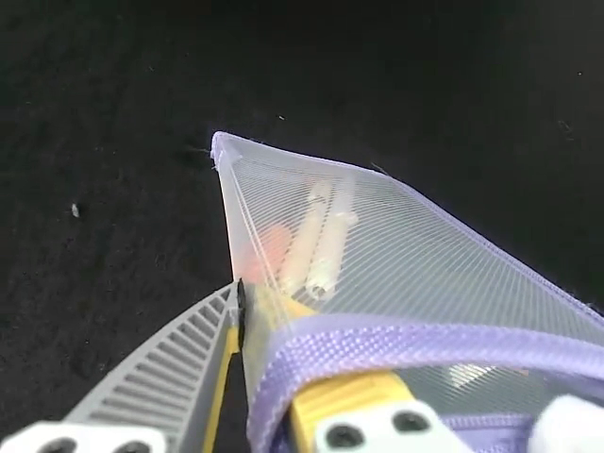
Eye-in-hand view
From where the picture was taken, point (343,330) is about 3.2 in away.
Seen from the camera, point (58,232) lies at a depth of 10.2 in.
As far as I can tell, point (382,17) is 12.1 in from the camera.
